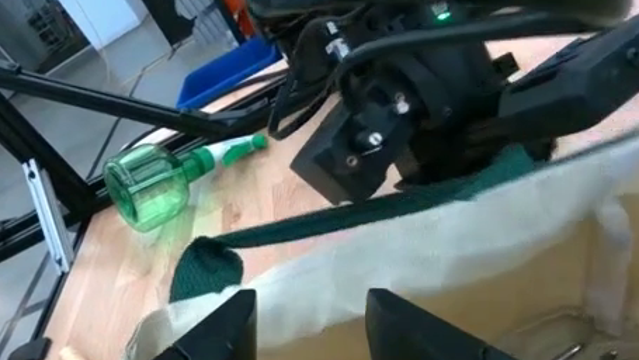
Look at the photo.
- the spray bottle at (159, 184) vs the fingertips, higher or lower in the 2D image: higher
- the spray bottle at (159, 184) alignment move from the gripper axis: left by 12 centimeters; down by 7 centimeters
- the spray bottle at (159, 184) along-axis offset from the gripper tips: 37 centimeters
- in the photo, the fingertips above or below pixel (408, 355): above
